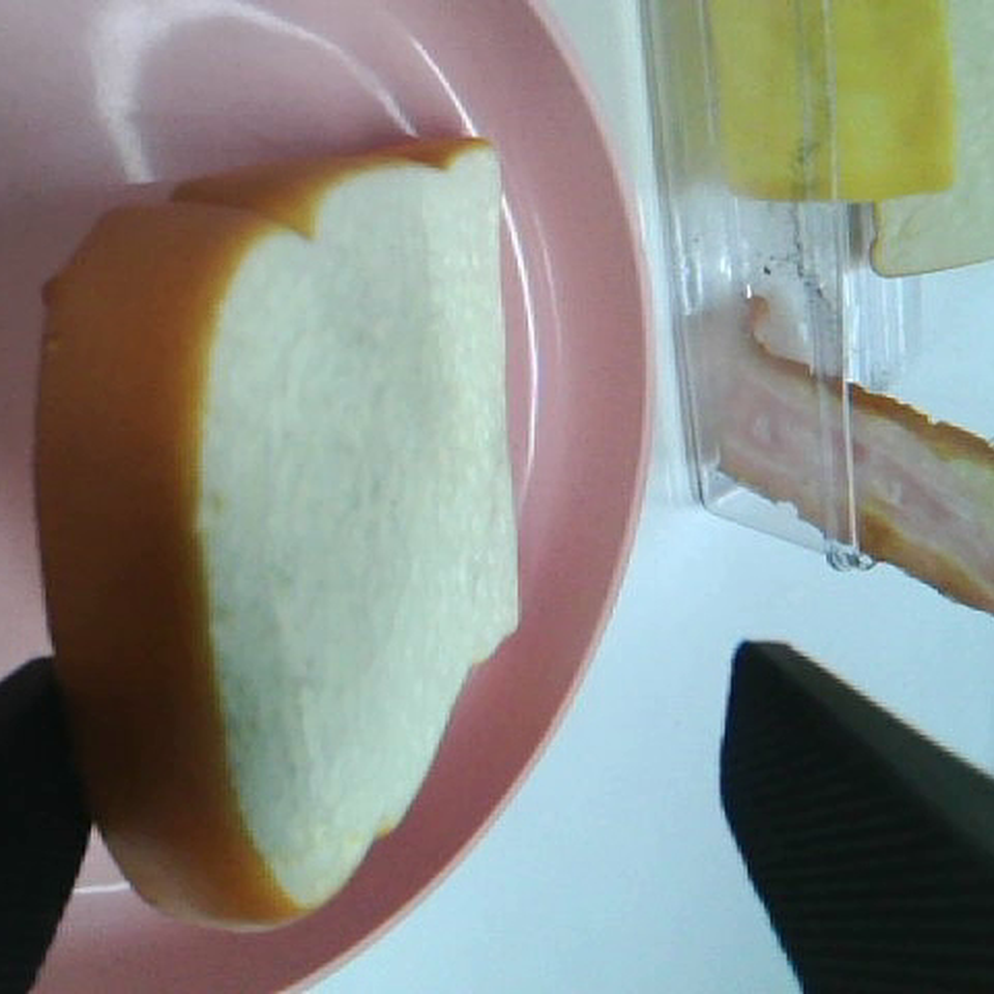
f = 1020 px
**Lateral offset direction of the bacon @ <941, 502> relative to the TCP: left or right?**
I'm going with right.

**how far is the bacon @ <941, 502> in front of gripper along the direction its pointing**
Something like 11.7 cm.

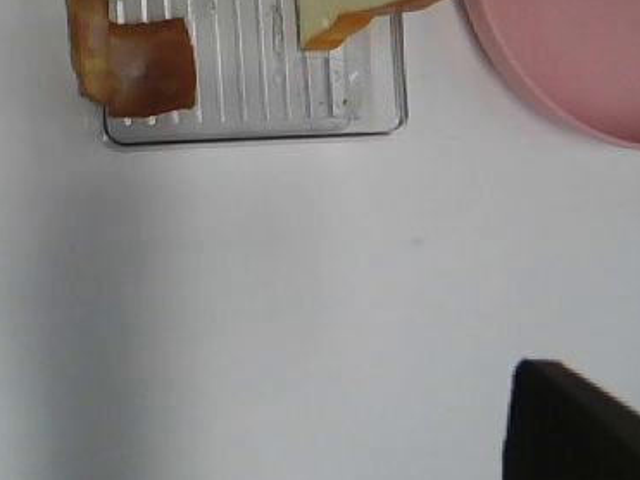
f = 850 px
**Lateral offset direction of the plate @ <628, 11> relative to the TCP: left or right?**
I'm going with right.

**how far is the plate @ <628, 11> in front of gripper along the direction its pointing**
Something like 35.2 cm.

